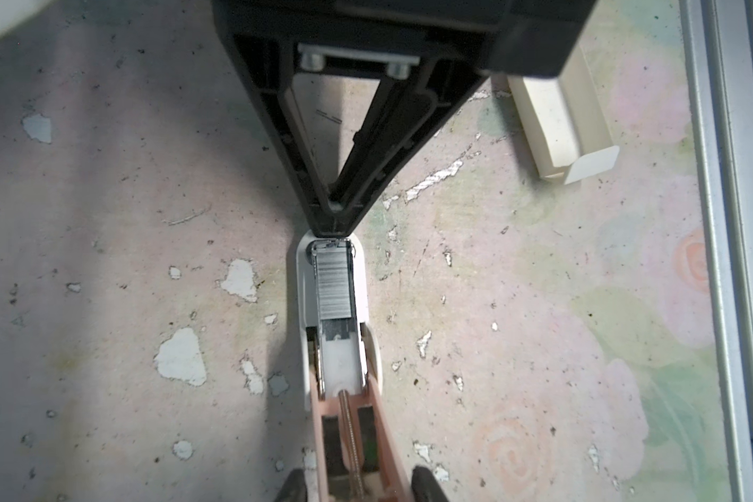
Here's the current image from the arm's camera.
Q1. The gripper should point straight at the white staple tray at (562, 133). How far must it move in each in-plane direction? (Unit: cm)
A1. right 10 centimeters / up 7 centimeters

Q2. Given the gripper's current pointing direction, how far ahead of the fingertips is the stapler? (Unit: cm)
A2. 5 centimeters

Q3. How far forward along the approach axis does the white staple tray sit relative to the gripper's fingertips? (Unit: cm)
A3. 12 centimeters

